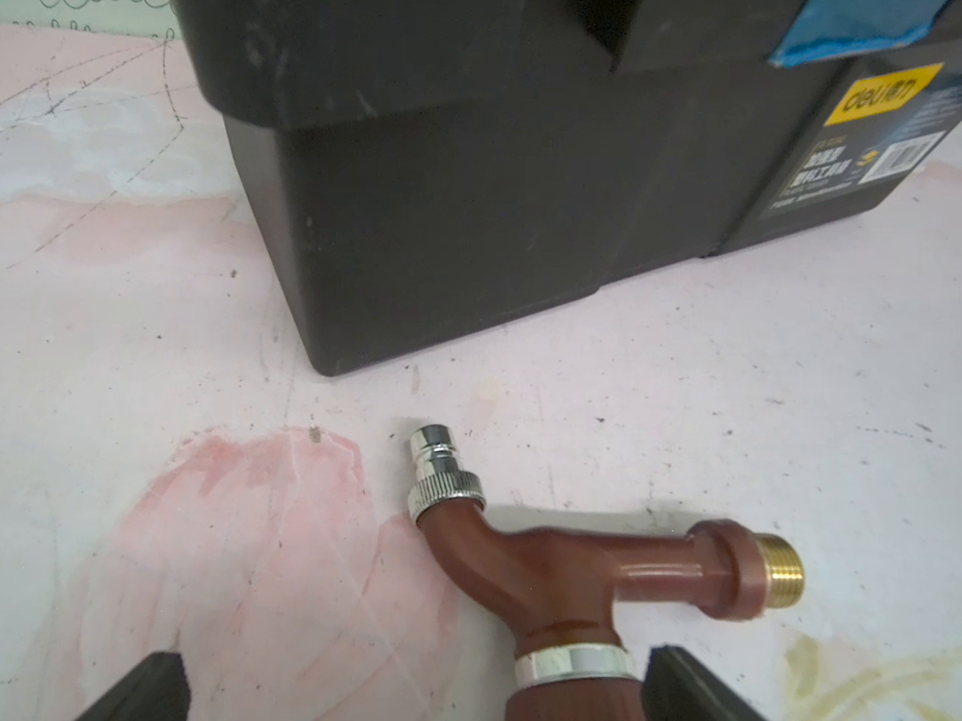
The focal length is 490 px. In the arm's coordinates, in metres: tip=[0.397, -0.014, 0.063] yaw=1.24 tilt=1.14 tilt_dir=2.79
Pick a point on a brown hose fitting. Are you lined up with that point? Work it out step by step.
Brown hose fitting: at (559, 572)
Going straight down, the gripper lands at: (406, 716)
Gap right in the picture: about 0.040 m
Gap up in the picture: about 0.029 m
Picture right, in the arm's axes = (cos(yaw), sin(yaw)) = (cos(1.24), sin(1.24)) = (0.325, 0.946)
Picture up, in the arm's axes = (-sin(yaw), cos(yaw)) = (-0.946, 0.325)
Move = gap right * picture right + gap up * picture up = 0.040 * (0.325, 0.946) + 0.029 * (-0.946, 0.325) = (-0.014, 0.047) m
Goal = tip + move = (0.397, -0.014) + (-0.014, 0.047) = (0.383, 0.033) m
Distance to move = sqrt((-0.014)^2 + 0.047^2) = 0.049 m
Lined up (within 0.02 m)? 0.049 >= 0.02, so no
